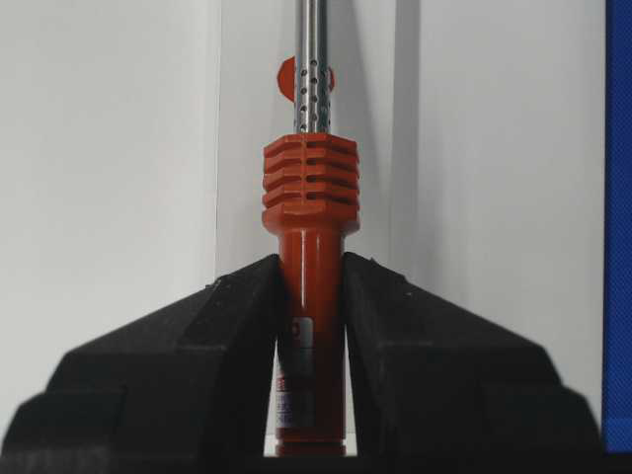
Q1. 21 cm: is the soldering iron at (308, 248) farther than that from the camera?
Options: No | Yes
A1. No

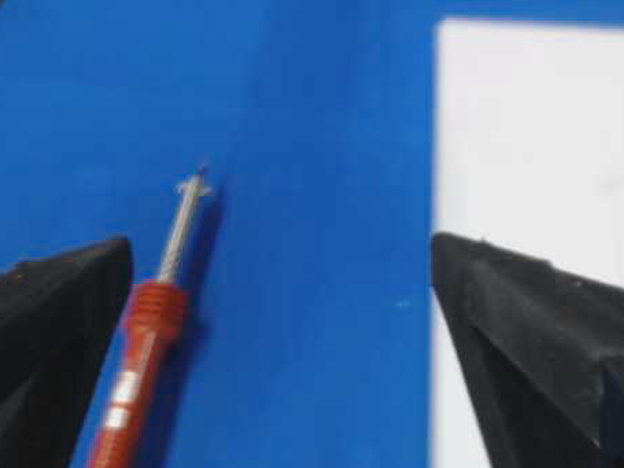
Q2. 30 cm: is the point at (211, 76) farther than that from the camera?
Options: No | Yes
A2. Yes

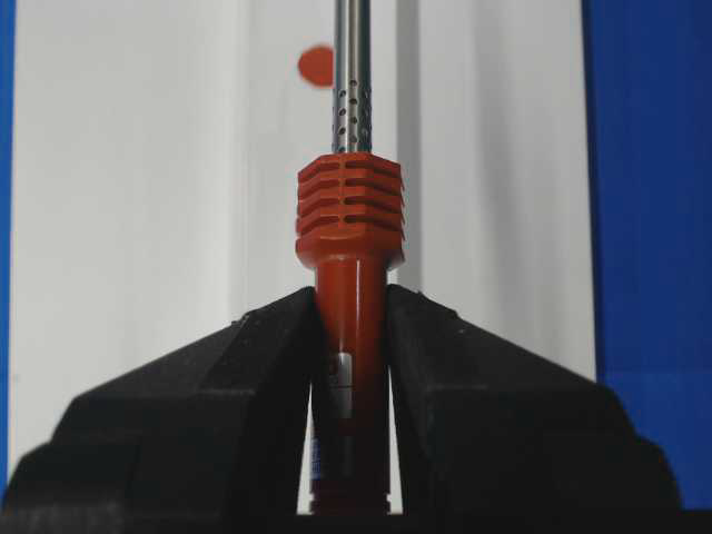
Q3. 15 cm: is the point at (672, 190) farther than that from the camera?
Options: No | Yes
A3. Yes

